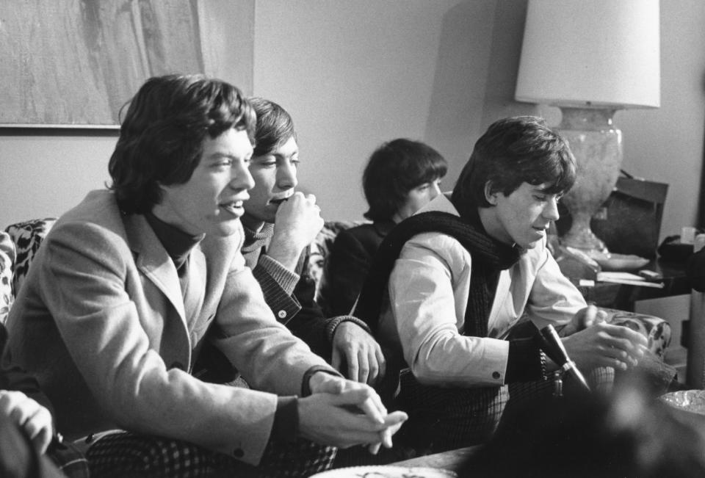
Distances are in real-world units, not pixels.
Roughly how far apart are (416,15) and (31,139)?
1470mm

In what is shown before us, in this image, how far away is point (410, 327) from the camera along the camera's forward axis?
5.72ft

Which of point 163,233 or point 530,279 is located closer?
point 163,233

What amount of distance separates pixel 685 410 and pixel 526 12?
2.11 m

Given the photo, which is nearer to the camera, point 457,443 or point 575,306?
point 457,443

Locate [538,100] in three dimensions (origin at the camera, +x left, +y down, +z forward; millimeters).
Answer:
(-678, -503, 3186)

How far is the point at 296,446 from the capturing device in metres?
1.39

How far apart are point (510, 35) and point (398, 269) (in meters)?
1.91

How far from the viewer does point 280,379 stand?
150cm

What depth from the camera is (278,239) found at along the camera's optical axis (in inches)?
78.2

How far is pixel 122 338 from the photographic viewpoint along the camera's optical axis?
1.30m

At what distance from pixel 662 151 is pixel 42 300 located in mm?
3331

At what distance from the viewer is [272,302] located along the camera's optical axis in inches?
72.4

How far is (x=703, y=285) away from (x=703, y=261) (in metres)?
0.07

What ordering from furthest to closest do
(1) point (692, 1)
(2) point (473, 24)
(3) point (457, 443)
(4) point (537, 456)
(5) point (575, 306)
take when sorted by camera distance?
(1) point (692, 1) > (2) point (473, 24) > (5) point (575, 306) > (3) point (457, 443) > (4) point (537, 456)

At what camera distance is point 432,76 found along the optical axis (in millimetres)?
3254

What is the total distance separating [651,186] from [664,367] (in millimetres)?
1601

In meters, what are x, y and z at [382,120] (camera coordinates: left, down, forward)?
(-0.11, -0.43, 3.14)

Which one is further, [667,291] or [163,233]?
[667,291]

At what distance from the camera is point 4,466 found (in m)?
0.90

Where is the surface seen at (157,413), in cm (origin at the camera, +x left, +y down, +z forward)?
(29, 26, 129)

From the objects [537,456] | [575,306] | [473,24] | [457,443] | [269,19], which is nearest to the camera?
[537,456]

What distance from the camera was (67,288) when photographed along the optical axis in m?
1.31
